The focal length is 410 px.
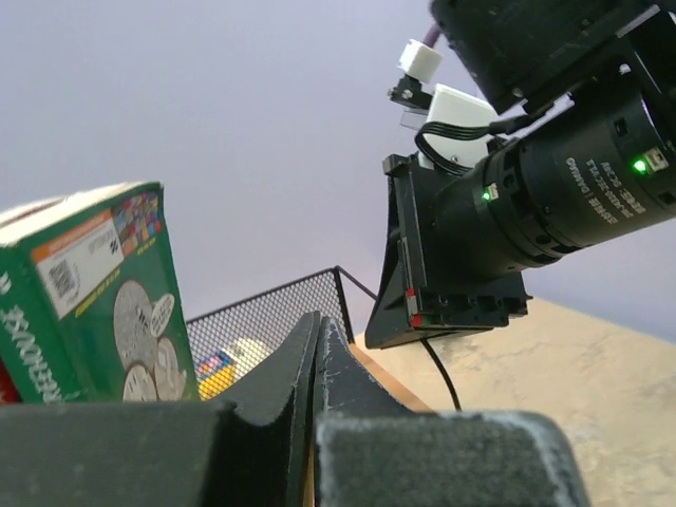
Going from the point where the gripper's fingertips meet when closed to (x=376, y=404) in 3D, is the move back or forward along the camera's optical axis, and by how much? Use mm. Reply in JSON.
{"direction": "back", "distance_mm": 75}

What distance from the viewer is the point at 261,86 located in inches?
21.47

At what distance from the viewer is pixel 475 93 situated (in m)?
0.741

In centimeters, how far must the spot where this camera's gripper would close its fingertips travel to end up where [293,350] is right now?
4.2

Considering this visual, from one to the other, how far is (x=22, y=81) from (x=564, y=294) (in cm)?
82.5

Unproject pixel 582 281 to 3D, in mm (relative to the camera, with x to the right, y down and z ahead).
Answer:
(402, 41, 690)

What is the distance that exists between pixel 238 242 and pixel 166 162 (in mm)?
140

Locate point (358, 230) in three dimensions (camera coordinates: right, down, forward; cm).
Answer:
(2.3, -4.3, 67.8)

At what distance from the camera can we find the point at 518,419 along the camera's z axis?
3.4 cm

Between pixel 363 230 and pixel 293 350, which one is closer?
pixel 293 350

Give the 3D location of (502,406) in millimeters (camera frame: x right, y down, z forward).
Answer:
(196, 186, 509)

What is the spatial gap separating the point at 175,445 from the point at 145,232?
23.6 cm

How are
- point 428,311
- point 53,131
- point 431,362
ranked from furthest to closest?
point 431,362 > point 53,131 > point 428,311

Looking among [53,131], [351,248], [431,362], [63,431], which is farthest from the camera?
[351,248]

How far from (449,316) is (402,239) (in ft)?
0.149

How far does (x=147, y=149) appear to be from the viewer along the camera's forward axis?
19.45 inches

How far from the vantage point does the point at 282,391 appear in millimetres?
81

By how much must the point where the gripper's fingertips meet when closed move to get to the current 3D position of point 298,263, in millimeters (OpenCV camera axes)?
(-63, -14, 485)

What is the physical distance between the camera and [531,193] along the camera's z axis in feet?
0.537

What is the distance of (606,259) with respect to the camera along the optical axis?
64.2cm

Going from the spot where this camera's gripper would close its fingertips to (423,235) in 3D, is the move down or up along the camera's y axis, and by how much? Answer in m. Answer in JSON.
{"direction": "up", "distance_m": 0.035}

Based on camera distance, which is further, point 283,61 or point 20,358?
point 283,61

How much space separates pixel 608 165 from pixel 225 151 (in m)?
0.484

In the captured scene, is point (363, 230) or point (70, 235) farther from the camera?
point (363, 230)

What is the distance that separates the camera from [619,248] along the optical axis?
0.621 meters

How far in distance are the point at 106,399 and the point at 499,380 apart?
49.5 centimetres

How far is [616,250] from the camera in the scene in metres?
0.626
